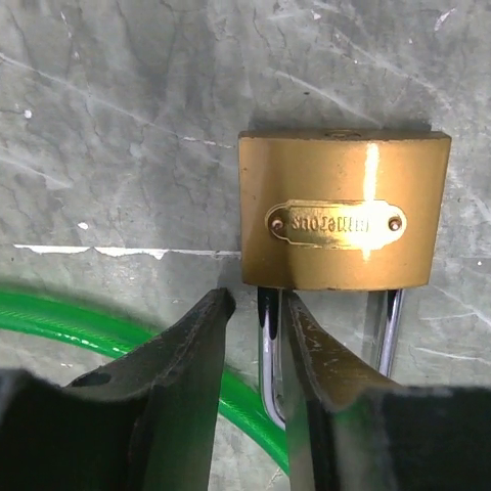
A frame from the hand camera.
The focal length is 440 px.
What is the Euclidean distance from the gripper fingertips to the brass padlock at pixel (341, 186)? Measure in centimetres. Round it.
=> ~5 cm.
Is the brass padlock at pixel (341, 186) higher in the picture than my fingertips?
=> Yes.
